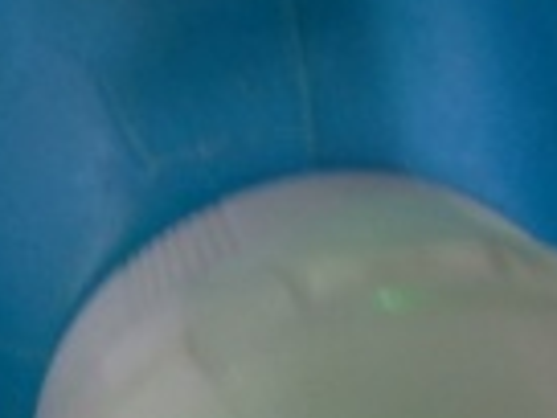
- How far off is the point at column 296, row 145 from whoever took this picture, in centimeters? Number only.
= 7.5
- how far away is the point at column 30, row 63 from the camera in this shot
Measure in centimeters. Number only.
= 7.3
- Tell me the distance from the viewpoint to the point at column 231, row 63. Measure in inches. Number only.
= 2.9
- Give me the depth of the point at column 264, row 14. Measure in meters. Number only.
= 0.073
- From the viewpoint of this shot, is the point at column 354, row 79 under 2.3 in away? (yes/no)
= No.
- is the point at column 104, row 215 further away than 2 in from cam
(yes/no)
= Yes.
